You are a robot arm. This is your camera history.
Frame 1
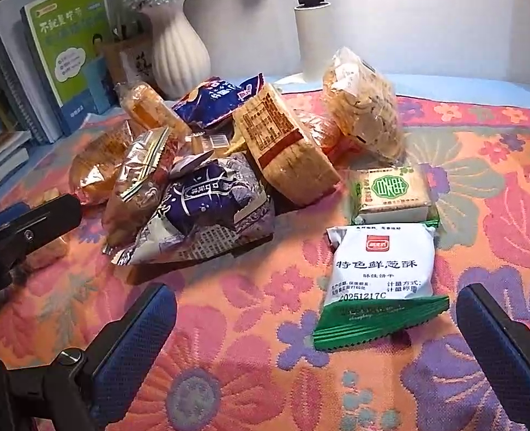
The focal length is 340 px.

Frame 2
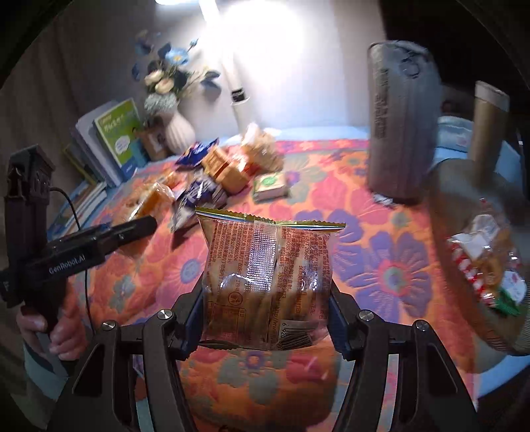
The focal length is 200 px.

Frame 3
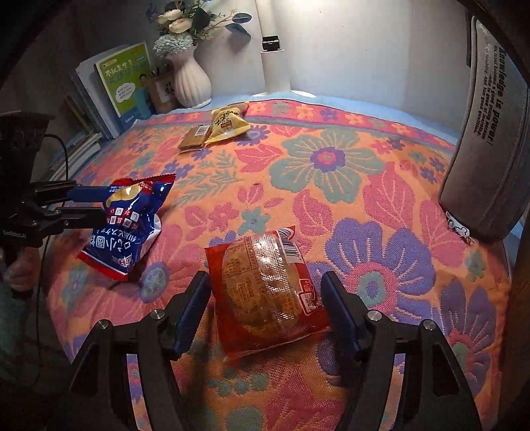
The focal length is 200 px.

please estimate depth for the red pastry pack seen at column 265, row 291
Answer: Its depth is about 98 millimeters.
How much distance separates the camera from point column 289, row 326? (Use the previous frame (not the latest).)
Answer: Somewhere near 82 millimeters.
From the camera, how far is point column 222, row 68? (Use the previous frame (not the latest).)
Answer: Its depth is about 422 millimeters.
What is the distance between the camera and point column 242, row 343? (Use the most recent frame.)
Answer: Around 95 millimeters.
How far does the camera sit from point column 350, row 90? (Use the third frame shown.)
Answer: 336 millimeters.
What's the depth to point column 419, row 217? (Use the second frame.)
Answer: Maybe 206 millimeters.
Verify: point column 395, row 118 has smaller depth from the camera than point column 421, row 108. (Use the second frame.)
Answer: no
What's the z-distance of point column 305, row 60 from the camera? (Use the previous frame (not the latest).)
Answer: About 371 millimeters.
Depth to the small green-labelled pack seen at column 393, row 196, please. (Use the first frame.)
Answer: About 199 millimeters from the camera.
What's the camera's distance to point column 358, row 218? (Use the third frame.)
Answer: Point column 358, row 218 sits about 150 millimeters away.
